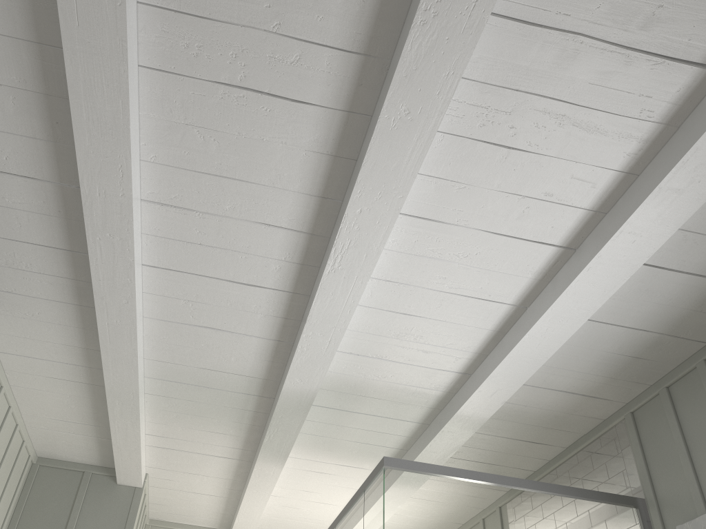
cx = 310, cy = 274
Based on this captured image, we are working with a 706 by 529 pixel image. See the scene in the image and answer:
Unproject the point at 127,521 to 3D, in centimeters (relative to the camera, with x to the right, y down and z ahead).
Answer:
(-120, 163, 400)

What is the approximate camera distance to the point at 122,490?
4118mm

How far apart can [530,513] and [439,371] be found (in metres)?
0.71

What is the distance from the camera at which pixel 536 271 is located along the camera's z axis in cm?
226

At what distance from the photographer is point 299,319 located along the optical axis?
8.59 feet

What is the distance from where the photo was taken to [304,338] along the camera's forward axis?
8.39ft

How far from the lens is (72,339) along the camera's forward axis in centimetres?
290

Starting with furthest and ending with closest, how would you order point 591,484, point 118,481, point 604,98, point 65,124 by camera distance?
point 118,481 → point 591,484 → point 65,124 → point 604,98

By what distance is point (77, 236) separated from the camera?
2.31 meters

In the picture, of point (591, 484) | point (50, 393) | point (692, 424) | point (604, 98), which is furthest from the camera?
point (50, 393)

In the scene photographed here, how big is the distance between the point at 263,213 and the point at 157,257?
51 cm

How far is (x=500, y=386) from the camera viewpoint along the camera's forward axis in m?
2.73

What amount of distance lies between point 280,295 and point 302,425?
39.2 inches

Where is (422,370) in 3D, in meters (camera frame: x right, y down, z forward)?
(0.52, 0.45, 2.86)

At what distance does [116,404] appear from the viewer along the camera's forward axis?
319 centimetres

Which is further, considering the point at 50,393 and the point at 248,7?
the point at 50,393

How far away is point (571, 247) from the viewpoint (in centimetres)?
215

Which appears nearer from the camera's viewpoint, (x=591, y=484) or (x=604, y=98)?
(x=604, y=98)

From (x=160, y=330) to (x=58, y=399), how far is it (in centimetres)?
106

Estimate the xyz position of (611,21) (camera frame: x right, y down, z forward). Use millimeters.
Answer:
(753, -632, 1521)

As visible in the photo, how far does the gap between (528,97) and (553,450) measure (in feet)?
7.83

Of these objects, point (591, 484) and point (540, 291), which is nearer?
point (540, 291)

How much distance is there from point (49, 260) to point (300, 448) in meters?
1.92
